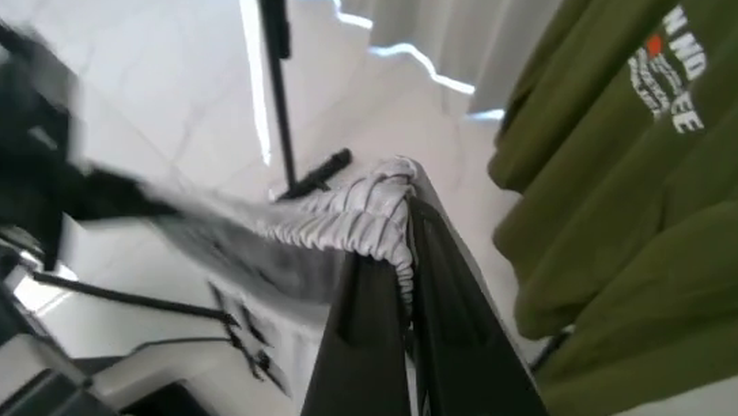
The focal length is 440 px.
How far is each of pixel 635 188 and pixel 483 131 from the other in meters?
0.976

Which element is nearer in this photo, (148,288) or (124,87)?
(148,288)

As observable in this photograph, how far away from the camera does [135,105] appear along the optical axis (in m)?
1.278

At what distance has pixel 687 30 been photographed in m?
0.340

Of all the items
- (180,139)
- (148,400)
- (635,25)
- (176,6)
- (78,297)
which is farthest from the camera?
(176,6)

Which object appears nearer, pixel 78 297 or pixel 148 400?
pixel 148 400

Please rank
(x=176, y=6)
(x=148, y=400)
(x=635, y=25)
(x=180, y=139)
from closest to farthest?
(x=635, y=25) → (x=148, y=400) → (x=180, y=139) → (x=176, y=6)

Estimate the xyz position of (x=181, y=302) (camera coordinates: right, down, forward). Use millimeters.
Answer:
(-428, 215, 983)

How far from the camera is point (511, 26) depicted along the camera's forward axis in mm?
1151

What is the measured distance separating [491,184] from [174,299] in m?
0.867

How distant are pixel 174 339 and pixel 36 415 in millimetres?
475

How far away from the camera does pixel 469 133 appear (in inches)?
52.14

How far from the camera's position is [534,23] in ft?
3.671

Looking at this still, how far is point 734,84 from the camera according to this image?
11.33 inches

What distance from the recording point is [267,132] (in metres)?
1.265

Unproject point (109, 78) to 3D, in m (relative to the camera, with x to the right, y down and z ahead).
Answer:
(-0.792, -0.396, 1.323)

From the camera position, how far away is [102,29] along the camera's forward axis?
56.48 inches

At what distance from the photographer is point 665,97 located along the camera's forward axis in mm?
366

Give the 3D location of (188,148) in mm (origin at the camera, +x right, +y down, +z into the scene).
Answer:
(-502, -164, 1212)

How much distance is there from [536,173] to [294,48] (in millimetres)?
1092

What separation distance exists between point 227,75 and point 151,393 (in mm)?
1002

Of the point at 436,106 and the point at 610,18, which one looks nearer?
the point at 610,18

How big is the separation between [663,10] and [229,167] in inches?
40.57
